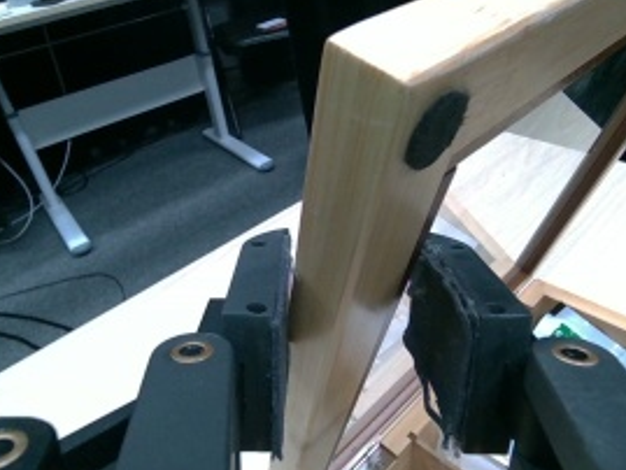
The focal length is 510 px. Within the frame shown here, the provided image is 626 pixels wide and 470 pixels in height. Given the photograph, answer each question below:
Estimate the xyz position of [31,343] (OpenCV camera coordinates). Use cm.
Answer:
(-77.5, 29.8, 137.0)

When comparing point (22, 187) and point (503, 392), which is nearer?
point (503, 392)

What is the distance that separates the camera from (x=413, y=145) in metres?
0.07

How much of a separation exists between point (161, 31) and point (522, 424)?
2.19 m

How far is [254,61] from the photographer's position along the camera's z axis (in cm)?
262.9

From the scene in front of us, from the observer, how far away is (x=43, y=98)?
1.82m

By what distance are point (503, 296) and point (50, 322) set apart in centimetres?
158.6

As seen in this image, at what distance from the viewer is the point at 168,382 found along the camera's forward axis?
0.207 ft

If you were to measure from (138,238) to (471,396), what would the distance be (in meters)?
1.79

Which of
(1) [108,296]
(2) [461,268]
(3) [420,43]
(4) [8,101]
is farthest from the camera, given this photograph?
(4) [8,101]

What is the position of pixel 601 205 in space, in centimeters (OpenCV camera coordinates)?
(29.8, -3.0, 52.3)

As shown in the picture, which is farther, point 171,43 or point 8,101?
point 171,43

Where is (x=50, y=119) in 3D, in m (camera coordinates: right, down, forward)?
(-0.965, -0.422, 1.851)

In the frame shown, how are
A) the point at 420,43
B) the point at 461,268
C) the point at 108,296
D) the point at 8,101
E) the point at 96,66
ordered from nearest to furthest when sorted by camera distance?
the point at 420,43 < the point at 461,268 < the point at 108,296 < the point at 8,101 < the point at 96,66

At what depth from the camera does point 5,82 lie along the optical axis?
1.72 meters

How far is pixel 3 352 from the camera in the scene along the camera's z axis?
1.35 metres

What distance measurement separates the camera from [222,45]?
2265 mm

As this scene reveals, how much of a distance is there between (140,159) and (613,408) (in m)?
2.38

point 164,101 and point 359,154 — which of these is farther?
point 164,101

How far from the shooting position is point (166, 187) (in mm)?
2041

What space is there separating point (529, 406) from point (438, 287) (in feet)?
0.08

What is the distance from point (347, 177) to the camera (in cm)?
7.1

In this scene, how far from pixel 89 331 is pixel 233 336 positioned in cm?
42.7
